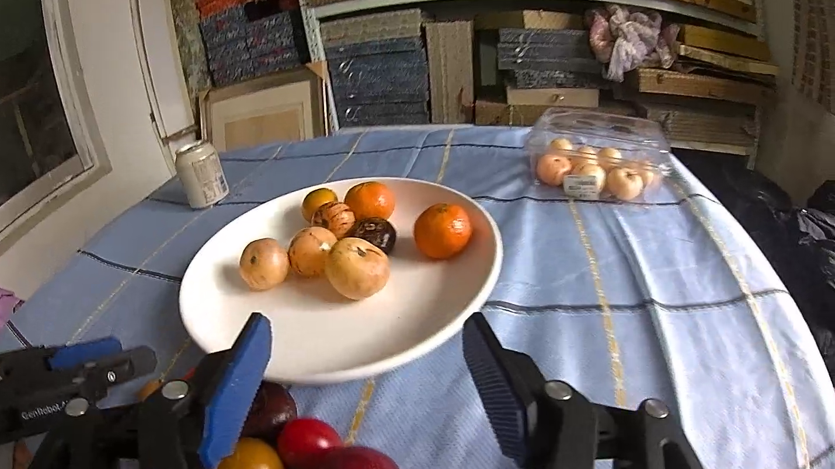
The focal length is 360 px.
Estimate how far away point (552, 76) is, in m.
1.050
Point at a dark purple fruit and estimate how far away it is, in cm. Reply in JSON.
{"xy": [272, 410], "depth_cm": 17.6}
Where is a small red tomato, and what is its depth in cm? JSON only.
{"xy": [305, 441], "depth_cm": 15.2}
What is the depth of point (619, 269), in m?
0.241
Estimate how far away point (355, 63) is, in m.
1.284
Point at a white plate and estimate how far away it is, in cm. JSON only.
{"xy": [327, 336], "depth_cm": 23.8}
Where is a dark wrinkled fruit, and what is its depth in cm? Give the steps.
Pixel: (376, 231)
Edges: (356, 223), (395, 241)
Apparent size = √((395 - 356)² + (241 - 223)²) = 43 px
Actual size ≈ 3.7 cm
Depth = focal length · actual size / apparent size = 360 · 3.7 / 43 = 31.0 cm
